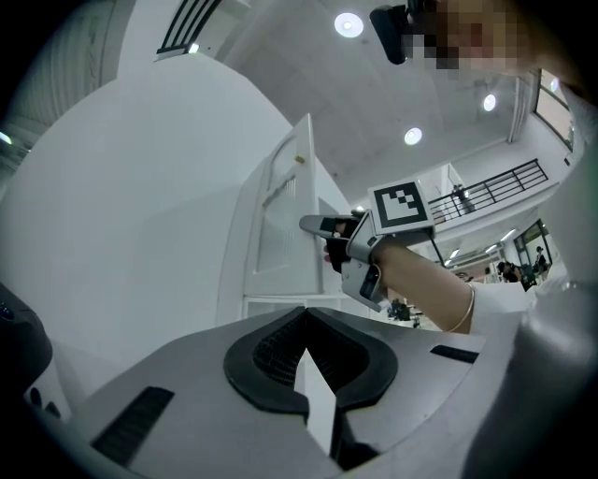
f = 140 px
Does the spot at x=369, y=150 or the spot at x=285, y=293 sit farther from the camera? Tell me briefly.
That's the spot at x=369, y=150.

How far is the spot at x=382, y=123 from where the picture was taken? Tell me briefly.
That's 2895 mm.

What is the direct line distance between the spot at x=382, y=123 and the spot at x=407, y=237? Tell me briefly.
I get 4662 mm.

